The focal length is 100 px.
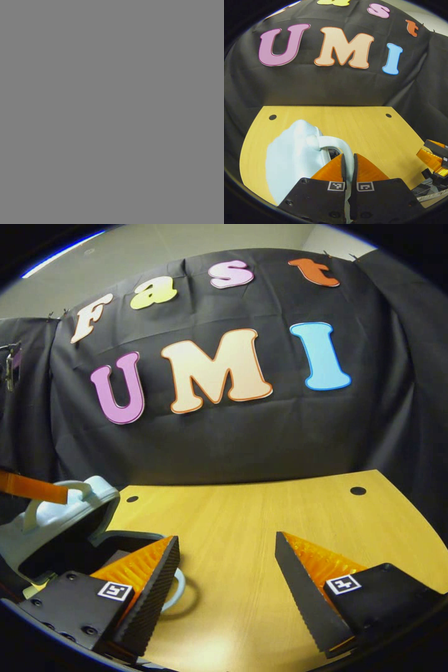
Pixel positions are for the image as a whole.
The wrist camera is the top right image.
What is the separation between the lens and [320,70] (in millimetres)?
528

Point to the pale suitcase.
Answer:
(292,158)

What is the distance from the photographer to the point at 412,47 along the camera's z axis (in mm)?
474

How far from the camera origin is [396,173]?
1.009 ft

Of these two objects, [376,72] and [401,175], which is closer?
[401,175]

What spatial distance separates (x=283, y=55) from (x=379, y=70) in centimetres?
62.0

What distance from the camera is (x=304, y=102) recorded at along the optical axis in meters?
0.666

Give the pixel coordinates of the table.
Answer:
(370,130)

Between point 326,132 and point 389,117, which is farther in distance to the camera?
point 389,117

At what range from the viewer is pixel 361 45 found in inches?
17.82

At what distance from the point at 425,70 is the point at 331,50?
874 mm

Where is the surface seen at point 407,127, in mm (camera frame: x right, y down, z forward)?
(528, 137, 596)

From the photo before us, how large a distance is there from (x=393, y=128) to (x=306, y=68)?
0.696 meters

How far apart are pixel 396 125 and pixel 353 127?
0.330 metres

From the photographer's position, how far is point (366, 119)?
646mm

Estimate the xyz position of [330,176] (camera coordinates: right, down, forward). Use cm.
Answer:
(-0.9, 7.0, 7.8)

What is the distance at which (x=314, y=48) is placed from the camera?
0.422 meters

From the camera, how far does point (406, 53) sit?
20.15 inches
